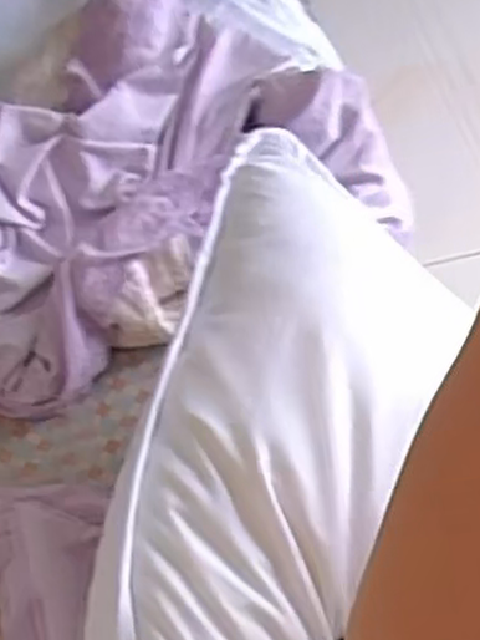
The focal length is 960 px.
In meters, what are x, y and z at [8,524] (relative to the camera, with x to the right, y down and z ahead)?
(-0.146, 0.128, 0.600)

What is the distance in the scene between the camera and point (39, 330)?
2.483ft

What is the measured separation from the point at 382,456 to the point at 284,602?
92 millimetres

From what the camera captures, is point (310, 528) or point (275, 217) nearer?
point (310, 528)

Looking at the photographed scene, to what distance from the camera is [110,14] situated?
0.840 meters

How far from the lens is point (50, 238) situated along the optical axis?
0.797 meters

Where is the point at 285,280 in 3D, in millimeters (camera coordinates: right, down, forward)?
(27, -22, 565)

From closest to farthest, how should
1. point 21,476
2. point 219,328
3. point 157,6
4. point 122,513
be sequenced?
point 122,513
point 219,328
point 21,476
point 157,6

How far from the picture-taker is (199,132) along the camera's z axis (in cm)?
84.8

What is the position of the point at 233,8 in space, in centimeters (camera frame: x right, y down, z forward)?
(-0.5, -27.8, 92.3)

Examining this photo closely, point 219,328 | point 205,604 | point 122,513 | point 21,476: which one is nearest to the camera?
point 205,604

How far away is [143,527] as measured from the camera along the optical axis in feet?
1.608

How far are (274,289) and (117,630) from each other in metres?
0.212

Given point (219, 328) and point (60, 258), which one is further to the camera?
point (60, 258)

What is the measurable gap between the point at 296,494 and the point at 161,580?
0.082 meters

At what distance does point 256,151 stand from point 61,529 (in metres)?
0.284

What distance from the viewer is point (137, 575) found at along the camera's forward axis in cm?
47.5

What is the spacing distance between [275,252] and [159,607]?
0.229 m

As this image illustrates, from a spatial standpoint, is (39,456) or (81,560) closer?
(81,560)

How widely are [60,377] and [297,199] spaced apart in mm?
255

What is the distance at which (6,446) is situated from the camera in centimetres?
75.9

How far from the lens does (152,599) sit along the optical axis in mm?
465

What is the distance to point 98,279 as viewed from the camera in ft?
2.500
